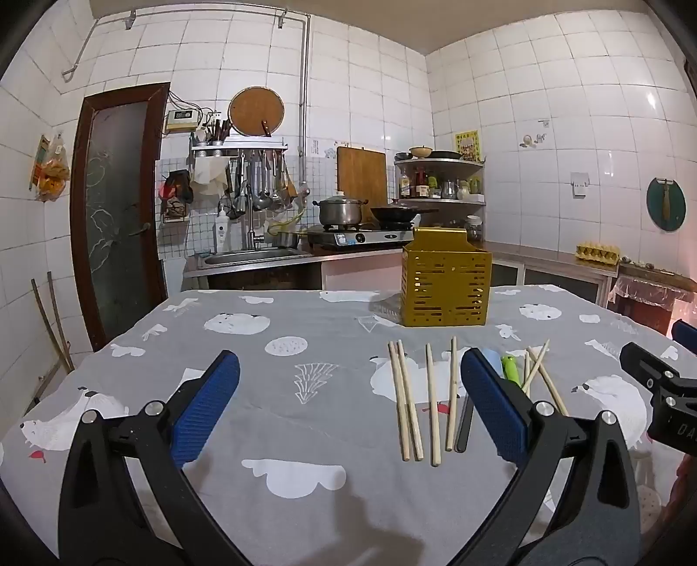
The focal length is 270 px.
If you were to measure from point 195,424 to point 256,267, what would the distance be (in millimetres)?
1050

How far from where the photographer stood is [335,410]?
242 mm

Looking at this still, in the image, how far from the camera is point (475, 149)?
1926 mm

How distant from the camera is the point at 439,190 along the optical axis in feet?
6.419

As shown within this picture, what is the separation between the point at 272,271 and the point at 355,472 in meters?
1.106

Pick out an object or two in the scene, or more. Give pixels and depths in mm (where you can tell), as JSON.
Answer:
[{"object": "grey bear-print cloth", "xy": [305, 418], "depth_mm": 229}, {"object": "yellow slotted utensil holder", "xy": [446, 283], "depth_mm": 428}, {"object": "sink", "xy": [257, 257]}]

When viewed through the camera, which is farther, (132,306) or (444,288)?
(132,306)

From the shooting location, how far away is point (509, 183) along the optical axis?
173.7 cm

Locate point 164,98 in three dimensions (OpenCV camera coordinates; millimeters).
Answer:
(-1119, -1090, 1073)

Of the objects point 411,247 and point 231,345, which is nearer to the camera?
point 231,345

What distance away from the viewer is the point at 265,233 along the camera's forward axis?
62.01 inches

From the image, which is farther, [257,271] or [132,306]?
[132,306]

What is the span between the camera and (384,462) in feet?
0.577

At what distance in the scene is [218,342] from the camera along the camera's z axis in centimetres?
36.4

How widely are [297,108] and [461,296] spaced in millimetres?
1733

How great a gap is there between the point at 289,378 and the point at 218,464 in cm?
14.6

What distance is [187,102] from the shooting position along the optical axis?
117.3cm

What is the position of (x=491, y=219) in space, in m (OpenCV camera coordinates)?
(1.161, -0.472, 1.934)
